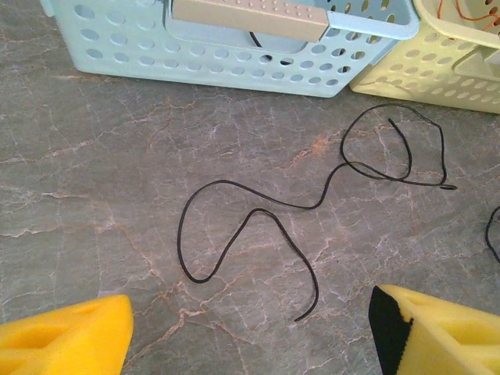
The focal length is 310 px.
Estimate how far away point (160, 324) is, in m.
0.167
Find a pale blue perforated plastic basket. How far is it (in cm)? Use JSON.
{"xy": [127, 38], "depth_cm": 16.9}
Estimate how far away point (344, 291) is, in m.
0.204
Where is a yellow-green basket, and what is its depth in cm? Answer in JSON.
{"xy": [447, 66], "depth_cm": 22.5}
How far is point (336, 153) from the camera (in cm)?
23.9
